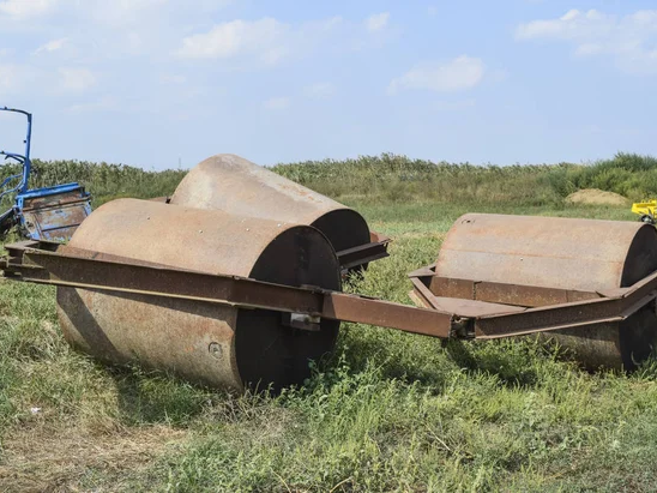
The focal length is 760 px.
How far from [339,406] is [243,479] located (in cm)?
108

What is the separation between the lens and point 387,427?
4.33 m

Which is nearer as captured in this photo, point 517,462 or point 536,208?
point 517,462

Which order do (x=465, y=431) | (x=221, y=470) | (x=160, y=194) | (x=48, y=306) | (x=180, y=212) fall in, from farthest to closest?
(x=160, y=194) > (x=48, y=306) > (x=180, y=212) > (x=465, y=431) > (x=221, y=470)

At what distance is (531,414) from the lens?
4.42m

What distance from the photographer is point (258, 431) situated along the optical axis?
4.26m

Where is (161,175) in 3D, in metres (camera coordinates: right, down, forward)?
(-6.18, -2.61, 28.16)

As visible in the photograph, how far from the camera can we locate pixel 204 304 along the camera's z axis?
176 inches

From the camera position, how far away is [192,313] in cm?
450

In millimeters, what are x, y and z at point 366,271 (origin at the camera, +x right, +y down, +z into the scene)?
(414, 276, 8368)

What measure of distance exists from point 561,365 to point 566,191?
24842 millimetres

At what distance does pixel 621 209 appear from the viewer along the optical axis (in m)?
25.1

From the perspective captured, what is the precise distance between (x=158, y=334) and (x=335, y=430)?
128 cm

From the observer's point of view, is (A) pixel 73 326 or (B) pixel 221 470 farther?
(A) pixel 73 326

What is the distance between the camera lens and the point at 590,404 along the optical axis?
192 inches

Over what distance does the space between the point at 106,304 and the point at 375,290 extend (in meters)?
3.54

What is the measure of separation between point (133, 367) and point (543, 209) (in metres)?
22.7

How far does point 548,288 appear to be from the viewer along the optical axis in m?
5.49

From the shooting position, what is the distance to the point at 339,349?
5488 millimetres

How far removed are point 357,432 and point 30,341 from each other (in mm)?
2961

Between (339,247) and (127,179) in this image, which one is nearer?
(339,247)

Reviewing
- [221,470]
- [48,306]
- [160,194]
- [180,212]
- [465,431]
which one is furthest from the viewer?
[160,194]

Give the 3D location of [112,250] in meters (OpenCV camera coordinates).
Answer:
(-1.40, 0.02, 4.94)
